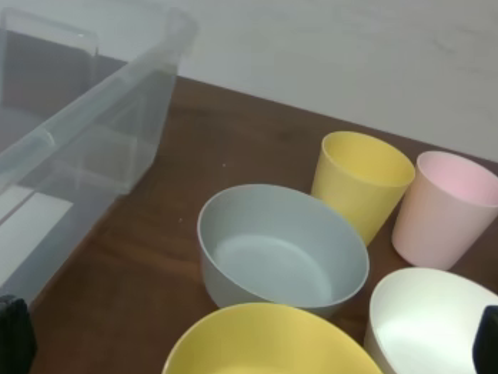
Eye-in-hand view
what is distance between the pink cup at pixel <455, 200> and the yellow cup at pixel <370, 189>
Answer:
6.7 centimeters
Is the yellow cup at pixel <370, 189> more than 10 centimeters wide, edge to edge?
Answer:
nope
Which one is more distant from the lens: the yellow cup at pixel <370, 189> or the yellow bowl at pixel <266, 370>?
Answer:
the yellow cup
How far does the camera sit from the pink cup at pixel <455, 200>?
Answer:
34.4 centimeters
